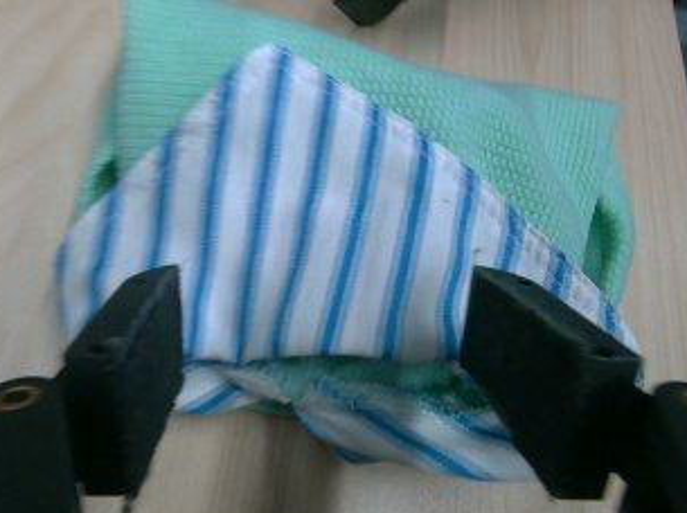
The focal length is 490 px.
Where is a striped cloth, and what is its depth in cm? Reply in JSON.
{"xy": [325, 221], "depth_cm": 12.4}
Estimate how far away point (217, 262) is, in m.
0.13
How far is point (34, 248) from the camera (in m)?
0.15
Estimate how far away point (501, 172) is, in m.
0.14
